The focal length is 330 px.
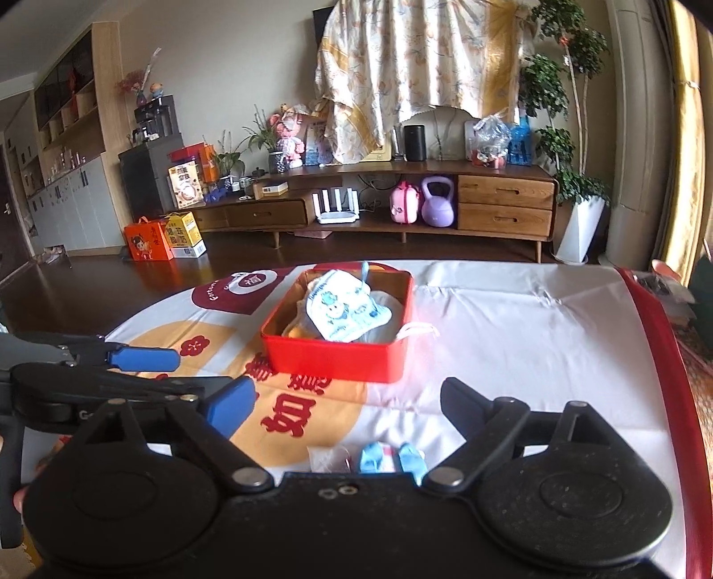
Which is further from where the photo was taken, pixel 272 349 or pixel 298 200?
pixel 298 200

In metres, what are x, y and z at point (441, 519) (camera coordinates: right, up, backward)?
(0.015, -0.036, -0.045)

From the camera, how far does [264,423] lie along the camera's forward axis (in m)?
0.363

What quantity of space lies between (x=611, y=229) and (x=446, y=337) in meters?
1.632

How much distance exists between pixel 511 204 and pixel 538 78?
0.667 meters

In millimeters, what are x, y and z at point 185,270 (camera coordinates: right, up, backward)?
(-1075, 220, -1994)

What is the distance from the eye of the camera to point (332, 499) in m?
0.051

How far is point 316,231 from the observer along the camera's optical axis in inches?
81.28

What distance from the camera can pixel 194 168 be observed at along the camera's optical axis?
6.661ft

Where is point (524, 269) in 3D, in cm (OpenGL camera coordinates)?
(34.6, 6.7, -58.8)

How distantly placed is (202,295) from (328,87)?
147.9cm

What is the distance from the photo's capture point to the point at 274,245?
2088 millimetres

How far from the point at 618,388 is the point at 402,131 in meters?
1.729

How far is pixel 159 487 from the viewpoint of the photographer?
0.047m

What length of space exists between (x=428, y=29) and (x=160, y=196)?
206.7 centimetres

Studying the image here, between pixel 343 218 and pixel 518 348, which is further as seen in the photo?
pixel 343 218

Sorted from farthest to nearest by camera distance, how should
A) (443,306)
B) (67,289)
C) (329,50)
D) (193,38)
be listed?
(67,289) > (193,38) > (329,50) > (443,306)

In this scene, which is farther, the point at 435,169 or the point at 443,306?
the point at 435,169

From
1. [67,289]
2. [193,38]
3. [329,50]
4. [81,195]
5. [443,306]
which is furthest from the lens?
[81,195]

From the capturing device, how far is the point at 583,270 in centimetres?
50.8

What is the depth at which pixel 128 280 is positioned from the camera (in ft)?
6.678

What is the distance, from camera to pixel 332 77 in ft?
4.890

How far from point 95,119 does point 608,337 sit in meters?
3.584
